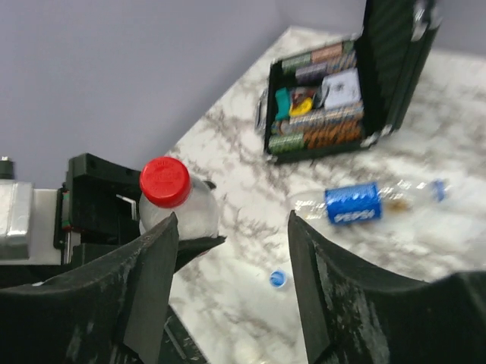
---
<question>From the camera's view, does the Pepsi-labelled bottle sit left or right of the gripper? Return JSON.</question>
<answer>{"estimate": "right"}</answer>
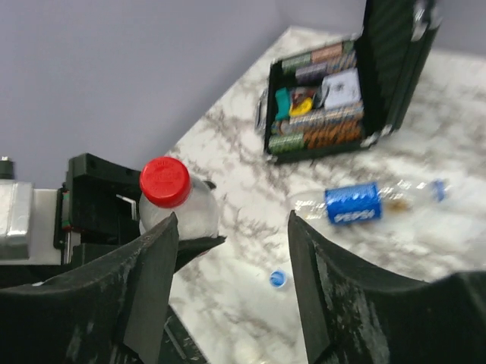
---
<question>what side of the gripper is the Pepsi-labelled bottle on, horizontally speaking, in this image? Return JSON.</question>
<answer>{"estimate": "right"}</answer>
